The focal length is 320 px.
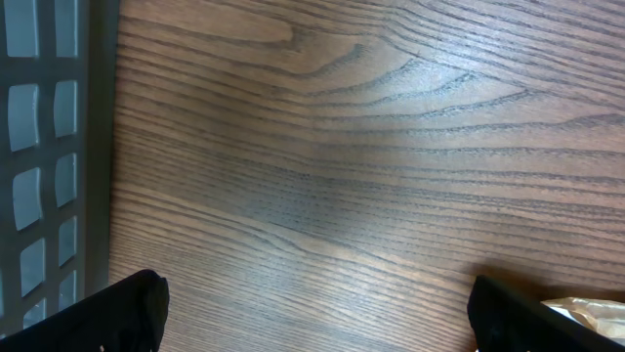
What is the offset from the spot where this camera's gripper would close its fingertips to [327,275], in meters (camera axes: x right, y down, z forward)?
(0.010, 0.035, 0.125)

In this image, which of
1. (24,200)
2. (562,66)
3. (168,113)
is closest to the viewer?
(24,200)

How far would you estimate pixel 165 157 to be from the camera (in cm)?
20.6

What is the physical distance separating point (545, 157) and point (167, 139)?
0.23m

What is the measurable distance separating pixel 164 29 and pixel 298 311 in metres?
0.20

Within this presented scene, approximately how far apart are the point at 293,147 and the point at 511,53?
129 millimetres

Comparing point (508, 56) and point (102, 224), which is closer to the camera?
point (508, 56)

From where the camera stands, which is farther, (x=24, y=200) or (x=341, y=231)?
(x=341, y=231)

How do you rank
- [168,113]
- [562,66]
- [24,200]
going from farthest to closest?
1. [168,113]
2. [562,66]
3. [24,200]

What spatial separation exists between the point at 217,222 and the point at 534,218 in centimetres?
20.3

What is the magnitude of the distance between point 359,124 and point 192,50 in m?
0.11

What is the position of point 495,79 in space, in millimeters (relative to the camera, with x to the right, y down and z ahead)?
(98, -53, 171)

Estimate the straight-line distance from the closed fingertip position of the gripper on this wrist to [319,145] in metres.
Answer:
0.11

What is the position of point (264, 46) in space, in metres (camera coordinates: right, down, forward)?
(-0.029, -0.073, 0.178)

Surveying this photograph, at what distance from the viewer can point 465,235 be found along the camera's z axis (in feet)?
0.66

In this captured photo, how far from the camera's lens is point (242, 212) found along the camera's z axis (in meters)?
0.21

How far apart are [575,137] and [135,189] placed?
0.27 metres

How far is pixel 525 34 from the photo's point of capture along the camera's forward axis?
0.16m

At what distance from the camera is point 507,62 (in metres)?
0.17

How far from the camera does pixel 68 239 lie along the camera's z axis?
0.17 m

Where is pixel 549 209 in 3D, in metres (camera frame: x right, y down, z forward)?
(0.142, 0.020, 0.190)

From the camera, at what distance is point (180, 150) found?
0.20 metres

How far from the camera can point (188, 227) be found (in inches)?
8.67

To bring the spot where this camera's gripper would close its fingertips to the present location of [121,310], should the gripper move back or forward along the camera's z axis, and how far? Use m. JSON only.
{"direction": "back", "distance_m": 0.018}

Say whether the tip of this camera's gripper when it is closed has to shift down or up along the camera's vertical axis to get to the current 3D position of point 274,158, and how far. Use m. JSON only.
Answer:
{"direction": "up", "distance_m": 0.045}

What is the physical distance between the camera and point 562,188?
7.30 inches

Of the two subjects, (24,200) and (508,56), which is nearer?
(24,200)
